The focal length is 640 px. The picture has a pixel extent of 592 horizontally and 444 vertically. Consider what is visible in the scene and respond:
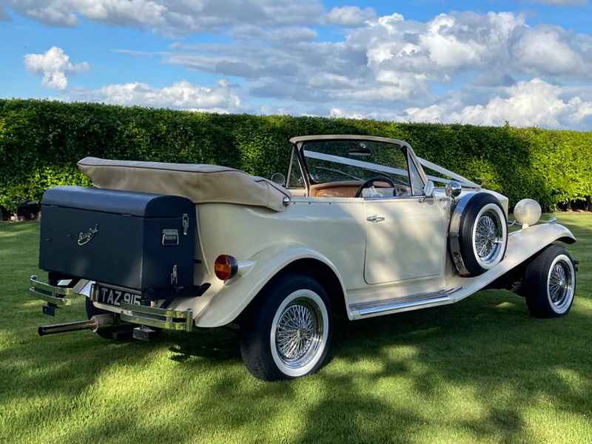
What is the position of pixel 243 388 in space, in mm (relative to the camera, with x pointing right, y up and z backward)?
(-331, -1039, -4012)

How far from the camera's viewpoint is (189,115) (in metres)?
13.3

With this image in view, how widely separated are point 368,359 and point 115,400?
71.7 inches

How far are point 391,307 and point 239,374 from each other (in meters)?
1.31

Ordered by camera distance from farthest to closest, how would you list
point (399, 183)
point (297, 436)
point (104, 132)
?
1. point (104, 132)
2. point (399, 183)
3. point (297, 436)

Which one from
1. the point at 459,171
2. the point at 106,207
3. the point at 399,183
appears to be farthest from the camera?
the point at 459,171

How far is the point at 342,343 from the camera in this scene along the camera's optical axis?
5.05m

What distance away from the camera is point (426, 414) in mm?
3639

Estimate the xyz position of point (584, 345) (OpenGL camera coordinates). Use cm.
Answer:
(230, -98, -512)

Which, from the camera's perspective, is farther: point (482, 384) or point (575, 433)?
point (482, 384)

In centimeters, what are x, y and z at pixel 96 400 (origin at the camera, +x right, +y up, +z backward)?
(-116, -104, -374)

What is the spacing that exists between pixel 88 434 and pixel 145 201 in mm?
1308

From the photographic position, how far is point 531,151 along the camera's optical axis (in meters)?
18.0

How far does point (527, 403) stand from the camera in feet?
12.6

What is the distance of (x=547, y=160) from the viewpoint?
18.4 meters

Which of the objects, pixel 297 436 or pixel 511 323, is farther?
pixel 511 323

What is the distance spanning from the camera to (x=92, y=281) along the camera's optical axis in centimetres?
429

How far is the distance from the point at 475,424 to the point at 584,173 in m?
17.5

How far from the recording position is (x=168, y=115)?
13.1m

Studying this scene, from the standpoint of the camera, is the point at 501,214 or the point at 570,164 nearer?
the point at 501,214

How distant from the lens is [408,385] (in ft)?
13.4

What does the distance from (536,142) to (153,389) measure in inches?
649

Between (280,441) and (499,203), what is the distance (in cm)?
323
